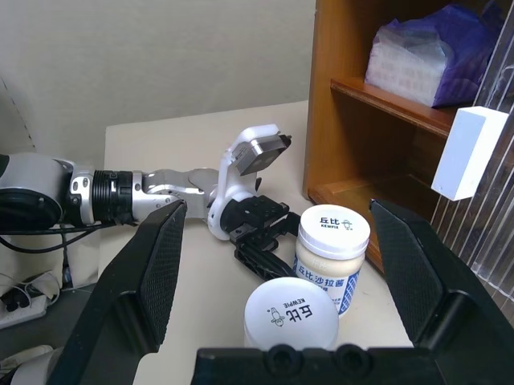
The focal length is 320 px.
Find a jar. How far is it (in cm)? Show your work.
Pixel: (332, 240)
Edges: (295, 250), (361, 266)
Size in the image = sqrt((361 - 295)**2 + (266 - 250)**2) = 68 px
Real size ~ 5.0 cm
Distance = focal length * real size / size in the image = 320 * 5.0 / 68 = 23.5 cm
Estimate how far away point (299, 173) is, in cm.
46.2
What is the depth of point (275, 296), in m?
0.19
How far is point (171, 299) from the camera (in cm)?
8.9
